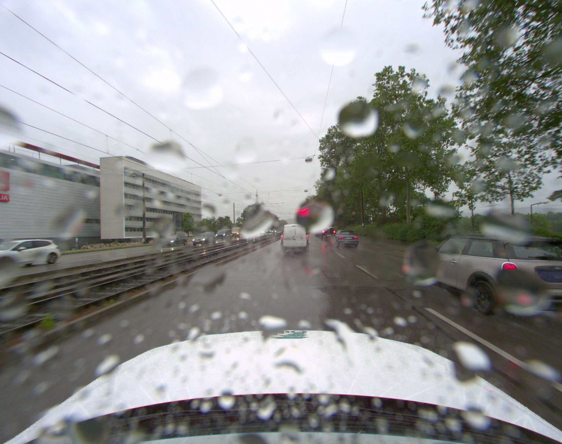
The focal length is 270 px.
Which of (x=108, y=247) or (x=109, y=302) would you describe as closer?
(x=109, y=302)

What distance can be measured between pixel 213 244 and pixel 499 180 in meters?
26.9

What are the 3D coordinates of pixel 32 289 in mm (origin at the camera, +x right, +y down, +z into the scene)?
(-8559, 2316, 9430)

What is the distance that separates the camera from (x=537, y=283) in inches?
159

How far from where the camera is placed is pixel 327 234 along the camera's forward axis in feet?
108

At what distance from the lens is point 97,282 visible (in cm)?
954

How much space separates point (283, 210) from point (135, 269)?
824cm

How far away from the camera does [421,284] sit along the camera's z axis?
739 cm

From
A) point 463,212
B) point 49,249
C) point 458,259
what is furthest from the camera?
point 463,212

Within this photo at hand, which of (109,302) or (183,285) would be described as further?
(183,285)

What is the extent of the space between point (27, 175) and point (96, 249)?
59.2 m

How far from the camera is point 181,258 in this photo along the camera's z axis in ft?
58.0

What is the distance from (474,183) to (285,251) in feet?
34.9

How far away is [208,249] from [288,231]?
520 inches

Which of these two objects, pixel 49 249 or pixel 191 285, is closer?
pixel 191 285

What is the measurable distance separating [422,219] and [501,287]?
19184 mm

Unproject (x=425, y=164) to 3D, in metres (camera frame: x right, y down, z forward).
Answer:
(13.99, -5.48, 26.70)

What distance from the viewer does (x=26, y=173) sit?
235ft

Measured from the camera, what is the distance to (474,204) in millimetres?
15794

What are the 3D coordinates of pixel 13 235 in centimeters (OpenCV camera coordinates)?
(-6612, 323, 6774)

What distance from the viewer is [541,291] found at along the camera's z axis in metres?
4.00

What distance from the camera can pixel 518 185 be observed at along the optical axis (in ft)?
45.6

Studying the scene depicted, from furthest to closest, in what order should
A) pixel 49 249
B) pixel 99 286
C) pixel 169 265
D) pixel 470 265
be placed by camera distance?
pixel 49 249, pixel 169 265, pixel 99 286, pixel 470 265
